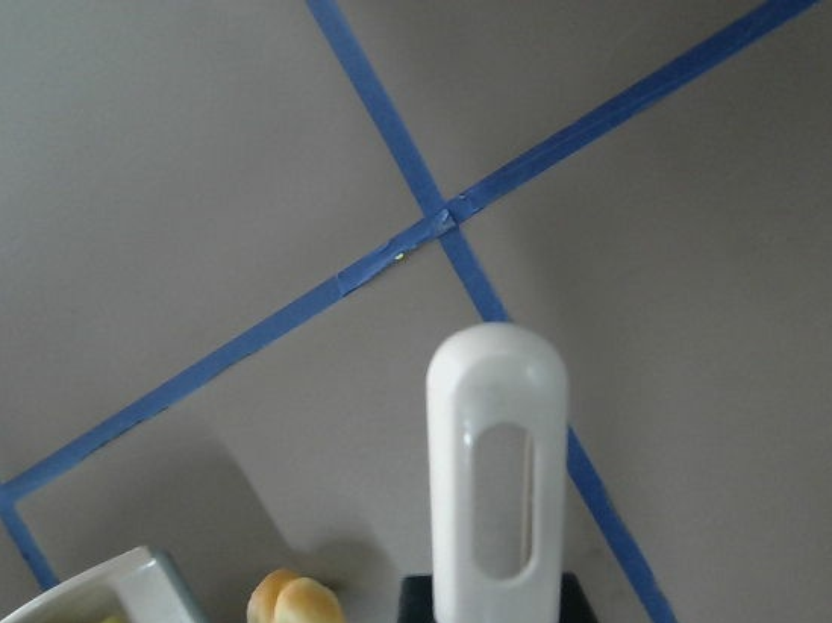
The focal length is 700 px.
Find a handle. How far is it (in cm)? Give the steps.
Pixel: (493, 375)
Edge pixels: (432, 525), (561, 525)
Size in pixels = 561 - 432 = 129 px
Physical size ~ 2.5 cm
Distance from the camera = focal length * physical size / size in pixels = 700 * 2.5 / 129 = 13.6 cm
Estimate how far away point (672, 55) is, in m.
0.260
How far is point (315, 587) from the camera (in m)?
0.280
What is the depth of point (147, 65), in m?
0.295
